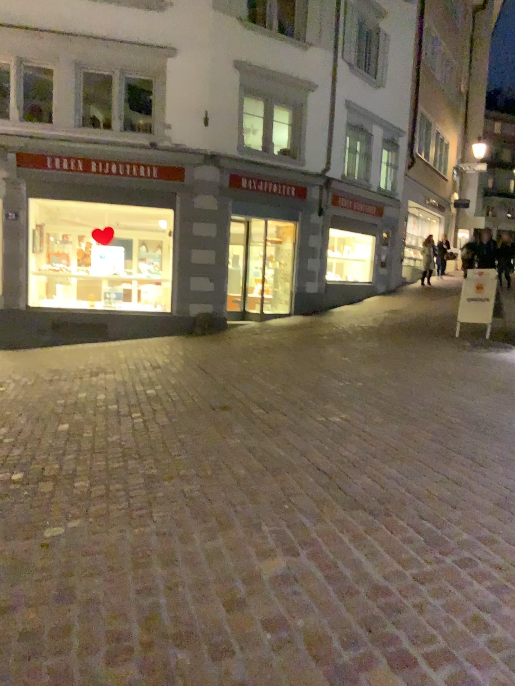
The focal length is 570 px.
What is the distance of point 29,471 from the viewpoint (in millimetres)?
3871

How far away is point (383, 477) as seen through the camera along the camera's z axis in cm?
335

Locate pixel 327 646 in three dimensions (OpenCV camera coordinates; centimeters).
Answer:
(24, 103, 189)

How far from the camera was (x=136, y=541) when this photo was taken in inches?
107

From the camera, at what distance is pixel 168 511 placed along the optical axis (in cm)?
303

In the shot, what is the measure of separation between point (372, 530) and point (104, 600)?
1232mm

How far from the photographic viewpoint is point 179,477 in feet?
11.7

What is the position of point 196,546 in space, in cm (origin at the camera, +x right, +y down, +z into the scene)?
(-28, 97, 262)

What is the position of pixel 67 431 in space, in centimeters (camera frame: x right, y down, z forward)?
(-162, 82, 485)

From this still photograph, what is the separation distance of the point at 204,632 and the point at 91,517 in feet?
4.08

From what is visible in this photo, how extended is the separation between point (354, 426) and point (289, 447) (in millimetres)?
700

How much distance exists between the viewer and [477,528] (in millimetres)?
2645

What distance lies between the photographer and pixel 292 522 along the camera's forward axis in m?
2.81

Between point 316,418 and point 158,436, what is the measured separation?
131cm

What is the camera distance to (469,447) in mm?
3812

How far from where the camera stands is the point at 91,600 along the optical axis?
2.24m

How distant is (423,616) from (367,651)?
0.91 feet
